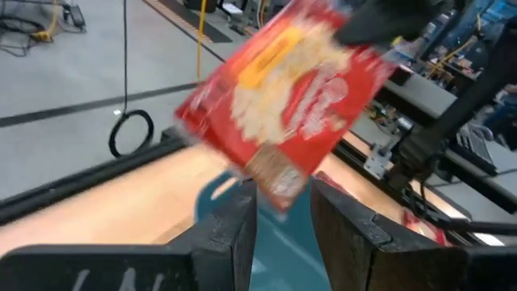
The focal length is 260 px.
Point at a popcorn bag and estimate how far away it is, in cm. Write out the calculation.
Location: (271, 110)
Edges: (239, 50), (340, 138)
Size in pixels = √((340 − 239)² + (138 − 50)²) = 134 px
Real size ≈ 9.5 cm
Depth = focal length × real size / size in pixels = 260 × 9.5 / 134 = 18.4 cm
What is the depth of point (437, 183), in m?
0.788
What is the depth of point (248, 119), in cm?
17.6
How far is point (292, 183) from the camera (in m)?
0.172
